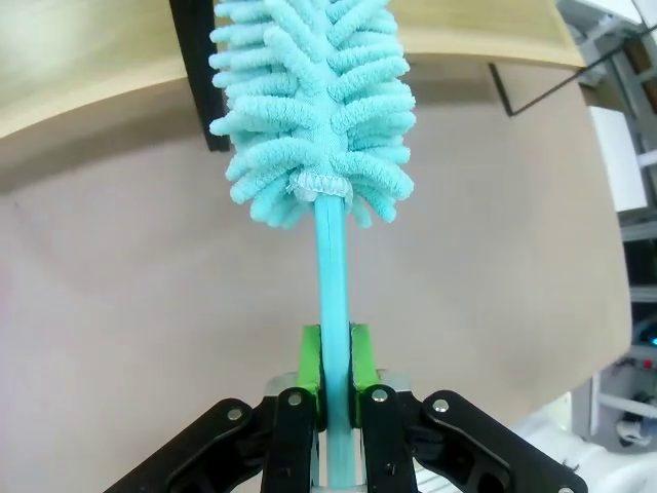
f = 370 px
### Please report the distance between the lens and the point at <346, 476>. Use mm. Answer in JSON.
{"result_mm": 123}

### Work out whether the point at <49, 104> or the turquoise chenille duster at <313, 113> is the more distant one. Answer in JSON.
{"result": "point at <49, 104>"}

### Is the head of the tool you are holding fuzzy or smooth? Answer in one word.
Fuzzy

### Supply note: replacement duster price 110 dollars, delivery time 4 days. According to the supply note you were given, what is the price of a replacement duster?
The replacement duster costs 110 dollars.

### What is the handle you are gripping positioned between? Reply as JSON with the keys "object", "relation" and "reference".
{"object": "handle", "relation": "between", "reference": "green gripper fingertips"}

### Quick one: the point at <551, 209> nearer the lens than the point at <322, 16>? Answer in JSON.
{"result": false}

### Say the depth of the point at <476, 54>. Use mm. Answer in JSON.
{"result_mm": 279}

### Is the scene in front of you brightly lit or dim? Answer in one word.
Bright

